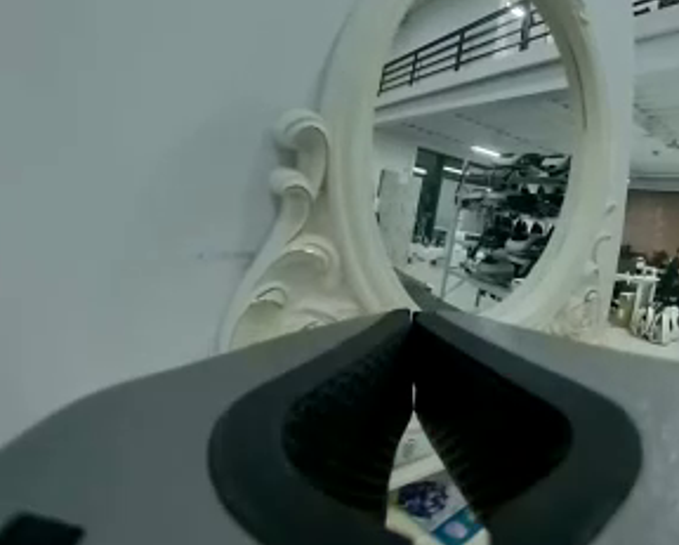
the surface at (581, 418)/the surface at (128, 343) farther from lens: the surface at (128, 343)
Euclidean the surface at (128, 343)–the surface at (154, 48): 30.7 cm
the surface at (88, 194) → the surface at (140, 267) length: 8.9 cm
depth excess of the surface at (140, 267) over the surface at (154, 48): 7.1 cm
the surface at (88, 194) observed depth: 32.8 cm
